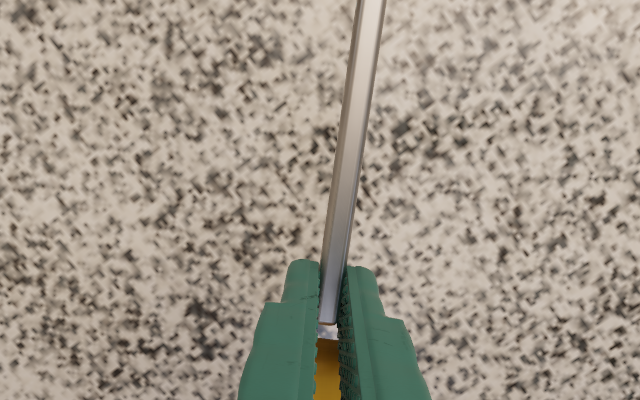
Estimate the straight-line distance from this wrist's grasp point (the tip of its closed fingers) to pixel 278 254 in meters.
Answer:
0.13

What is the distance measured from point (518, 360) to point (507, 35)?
0.20 m

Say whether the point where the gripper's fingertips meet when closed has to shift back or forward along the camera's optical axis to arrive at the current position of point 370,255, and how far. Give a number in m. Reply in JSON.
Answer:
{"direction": "forward", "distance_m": 0.122}

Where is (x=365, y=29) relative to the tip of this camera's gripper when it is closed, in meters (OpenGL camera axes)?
(0.012, 0.092, 0.028)

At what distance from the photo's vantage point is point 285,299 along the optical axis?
162mm

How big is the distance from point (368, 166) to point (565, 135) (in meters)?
0.12

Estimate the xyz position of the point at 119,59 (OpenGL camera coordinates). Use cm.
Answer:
(-11.5, 8.1, -30.5)

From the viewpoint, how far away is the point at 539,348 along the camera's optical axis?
0.34m

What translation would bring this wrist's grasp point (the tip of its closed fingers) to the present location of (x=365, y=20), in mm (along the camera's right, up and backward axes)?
(12, 95, 29)

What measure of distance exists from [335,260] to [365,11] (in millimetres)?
87

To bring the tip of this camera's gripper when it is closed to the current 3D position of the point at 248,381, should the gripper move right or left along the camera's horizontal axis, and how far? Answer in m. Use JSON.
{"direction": "left", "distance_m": 0.019}

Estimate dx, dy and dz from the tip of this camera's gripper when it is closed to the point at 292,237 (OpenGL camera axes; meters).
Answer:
(-0.020, 0.013, -0.120)

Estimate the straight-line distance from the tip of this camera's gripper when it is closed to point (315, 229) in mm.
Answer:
121

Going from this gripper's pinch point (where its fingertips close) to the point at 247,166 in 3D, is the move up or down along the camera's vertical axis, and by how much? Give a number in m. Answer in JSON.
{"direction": "up", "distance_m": 0.055}

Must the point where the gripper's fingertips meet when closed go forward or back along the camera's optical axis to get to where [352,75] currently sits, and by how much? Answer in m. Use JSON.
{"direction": "back", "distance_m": 0.025}

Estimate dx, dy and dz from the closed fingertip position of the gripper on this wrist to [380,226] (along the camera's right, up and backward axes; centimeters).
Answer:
(3.4, 1.9, -11.8)

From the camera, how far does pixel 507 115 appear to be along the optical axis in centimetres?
30.9

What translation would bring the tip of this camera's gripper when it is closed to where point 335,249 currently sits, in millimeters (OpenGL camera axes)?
(2, 18, 13)

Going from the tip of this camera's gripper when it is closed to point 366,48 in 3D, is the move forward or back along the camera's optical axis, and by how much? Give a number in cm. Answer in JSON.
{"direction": "back", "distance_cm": 2.7}

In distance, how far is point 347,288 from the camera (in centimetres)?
18.2
